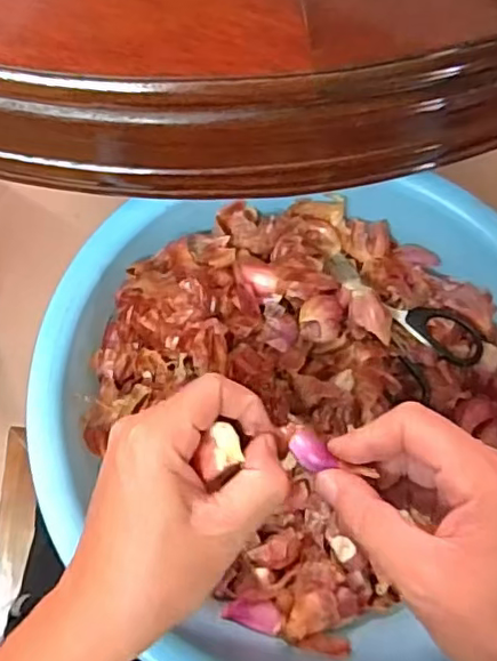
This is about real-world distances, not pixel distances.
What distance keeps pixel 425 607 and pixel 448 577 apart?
1.6 centimetres

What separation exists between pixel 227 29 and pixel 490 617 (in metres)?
0.288

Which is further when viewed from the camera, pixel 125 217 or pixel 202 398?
pixel 125 217

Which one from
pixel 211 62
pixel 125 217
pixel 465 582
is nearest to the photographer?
pixel 465 582

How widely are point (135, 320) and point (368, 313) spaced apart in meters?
0.158

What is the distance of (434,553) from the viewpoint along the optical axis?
0.961 ft

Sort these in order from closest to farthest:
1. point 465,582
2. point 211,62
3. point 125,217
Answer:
point 465,582 → point 211,62 → point 125,217

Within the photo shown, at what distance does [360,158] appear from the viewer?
1.384 ft

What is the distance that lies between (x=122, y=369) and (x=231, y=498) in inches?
6.92

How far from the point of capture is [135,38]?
0.320m

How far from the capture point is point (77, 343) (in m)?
0.425

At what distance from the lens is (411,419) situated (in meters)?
0.308

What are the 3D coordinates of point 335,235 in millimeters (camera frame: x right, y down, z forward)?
(64, -72, 489)

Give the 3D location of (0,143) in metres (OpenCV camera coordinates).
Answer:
(-0.164, -0.123, 0.399)

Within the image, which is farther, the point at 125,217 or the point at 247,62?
the point at 125,217

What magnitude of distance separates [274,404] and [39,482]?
0.164m

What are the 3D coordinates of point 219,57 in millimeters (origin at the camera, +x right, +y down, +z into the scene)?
(-14, -141, 319)

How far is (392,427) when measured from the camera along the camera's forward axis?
0.313 meters

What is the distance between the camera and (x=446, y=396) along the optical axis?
0.469 metres

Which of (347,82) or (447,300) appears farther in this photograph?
(447,300)

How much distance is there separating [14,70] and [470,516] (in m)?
0.298

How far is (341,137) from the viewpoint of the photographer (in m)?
0.397

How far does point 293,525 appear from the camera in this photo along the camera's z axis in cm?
45.9
